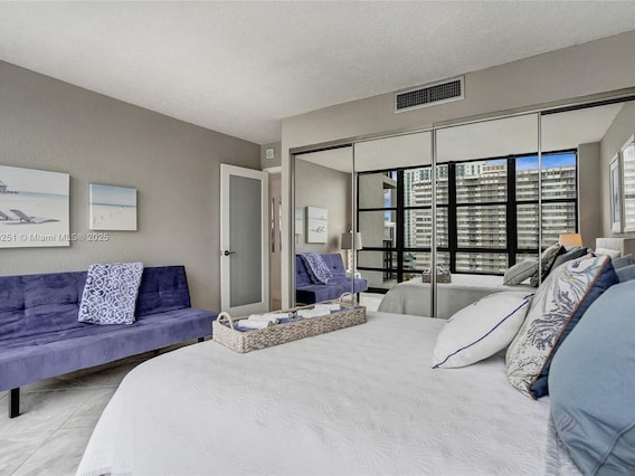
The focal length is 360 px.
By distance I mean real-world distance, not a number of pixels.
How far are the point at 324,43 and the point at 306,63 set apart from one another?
13.0 inches

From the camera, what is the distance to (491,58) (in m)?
2.83

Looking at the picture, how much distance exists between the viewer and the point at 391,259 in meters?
3.54

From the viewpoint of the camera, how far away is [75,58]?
2.85m

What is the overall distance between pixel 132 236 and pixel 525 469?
3855 mm

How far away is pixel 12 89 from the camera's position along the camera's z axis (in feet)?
9.74

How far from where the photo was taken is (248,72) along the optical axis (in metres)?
3.05

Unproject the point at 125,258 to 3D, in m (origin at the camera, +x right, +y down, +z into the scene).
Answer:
(-1.94, 0.21, 3.71)

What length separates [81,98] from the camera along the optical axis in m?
3.39

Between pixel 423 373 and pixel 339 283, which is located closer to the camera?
pixel 423 373

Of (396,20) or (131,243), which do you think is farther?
(131,243)

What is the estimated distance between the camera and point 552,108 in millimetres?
2728

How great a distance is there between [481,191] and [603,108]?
98 centimetres

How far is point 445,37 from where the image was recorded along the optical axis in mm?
2529

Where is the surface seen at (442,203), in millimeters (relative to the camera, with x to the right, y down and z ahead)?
(1120, -306, 3244)

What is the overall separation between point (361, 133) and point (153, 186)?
2314 mm

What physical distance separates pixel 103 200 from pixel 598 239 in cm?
419

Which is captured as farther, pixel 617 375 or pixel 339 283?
pixel 339 283

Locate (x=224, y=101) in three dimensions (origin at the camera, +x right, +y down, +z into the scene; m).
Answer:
(-0.94, -1.39, 3.70)

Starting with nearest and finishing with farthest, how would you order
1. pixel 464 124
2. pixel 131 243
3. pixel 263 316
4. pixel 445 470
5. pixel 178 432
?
pixel 445 470 < pixel 178 432 < pixel 263 316 < pixel 464 124 < pixel 131 243

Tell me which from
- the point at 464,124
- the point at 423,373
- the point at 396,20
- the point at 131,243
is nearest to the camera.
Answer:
the point at 423,373

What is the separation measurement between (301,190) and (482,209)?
1960 millimetres

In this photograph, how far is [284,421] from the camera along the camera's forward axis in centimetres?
97
